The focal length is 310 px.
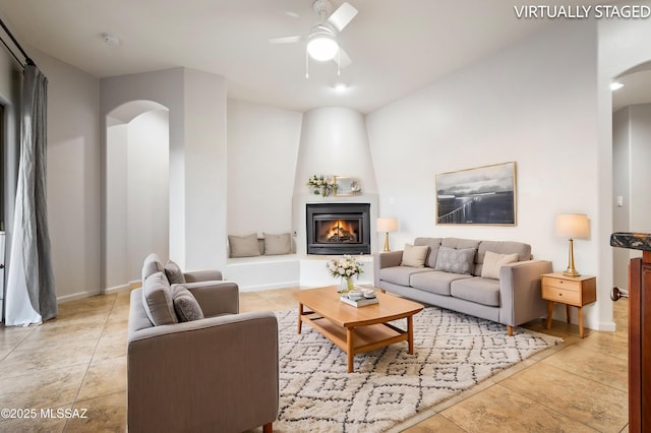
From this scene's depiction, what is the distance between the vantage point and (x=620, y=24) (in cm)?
294

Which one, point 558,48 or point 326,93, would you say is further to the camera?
point 326,93

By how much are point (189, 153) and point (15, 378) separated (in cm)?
293

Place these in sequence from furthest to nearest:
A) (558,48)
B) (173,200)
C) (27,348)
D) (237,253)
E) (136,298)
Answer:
1. (237,253)
2. (173,200)
3. (558,48)
4. (27,348)
5. (136,298)

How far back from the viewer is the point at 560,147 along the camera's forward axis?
3367 millimetres

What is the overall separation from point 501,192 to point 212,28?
12.9ft

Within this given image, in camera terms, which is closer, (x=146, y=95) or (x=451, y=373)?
(x=451, y=373)

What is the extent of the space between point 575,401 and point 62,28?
18.6ft

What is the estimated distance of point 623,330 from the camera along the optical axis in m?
3.06

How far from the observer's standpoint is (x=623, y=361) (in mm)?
2430

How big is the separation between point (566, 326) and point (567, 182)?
4.99 feet

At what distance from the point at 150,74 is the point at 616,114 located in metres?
6.91

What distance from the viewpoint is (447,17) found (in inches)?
125

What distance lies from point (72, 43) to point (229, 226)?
10.4 feet

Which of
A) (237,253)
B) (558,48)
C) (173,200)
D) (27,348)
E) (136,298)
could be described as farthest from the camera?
(237,253)

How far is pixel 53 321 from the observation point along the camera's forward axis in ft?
11.4

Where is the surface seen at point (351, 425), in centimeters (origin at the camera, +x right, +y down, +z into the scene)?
(15, 117, 173)

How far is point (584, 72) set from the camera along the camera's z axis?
124 inches

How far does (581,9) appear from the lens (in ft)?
10.0

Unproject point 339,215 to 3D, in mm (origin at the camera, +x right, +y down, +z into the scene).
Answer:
(256, -9, 5770)

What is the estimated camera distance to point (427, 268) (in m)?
4.25

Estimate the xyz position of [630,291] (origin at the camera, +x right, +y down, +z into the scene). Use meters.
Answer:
(0.87, 0.21, 0.88)

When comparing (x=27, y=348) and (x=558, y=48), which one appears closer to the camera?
(x=27, y=348)
